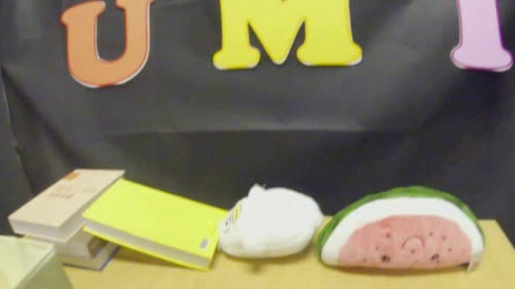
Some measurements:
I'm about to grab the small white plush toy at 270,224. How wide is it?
0.169 m
